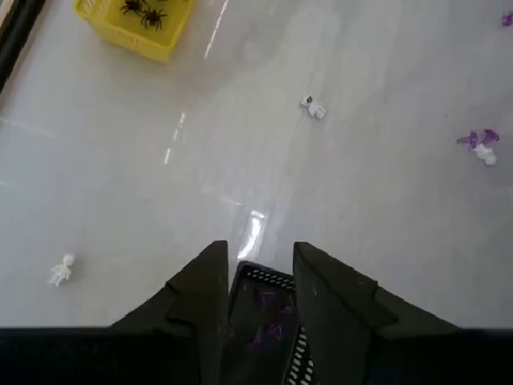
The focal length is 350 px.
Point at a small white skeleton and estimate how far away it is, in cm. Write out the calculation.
Position in the image: (62, 268)
Opposite edges: (57, 286), (65, 255)
Size in pixels = sqrt((65 - 57)**2 + (286 - 255)**2) = 32 px
True size ~ 3.2 cm
Depth = focal length * true size / size in pixels = 350 * 3.2 / 32 = 35.0 cm
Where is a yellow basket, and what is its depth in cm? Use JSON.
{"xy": [117, 33], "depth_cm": 37.1}
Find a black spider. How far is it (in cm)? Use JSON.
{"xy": [153, 16], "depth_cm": 42.6}
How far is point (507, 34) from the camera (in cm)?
51.9
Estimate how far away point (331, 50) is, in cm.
46.4
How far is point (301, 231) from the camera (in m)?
0.42
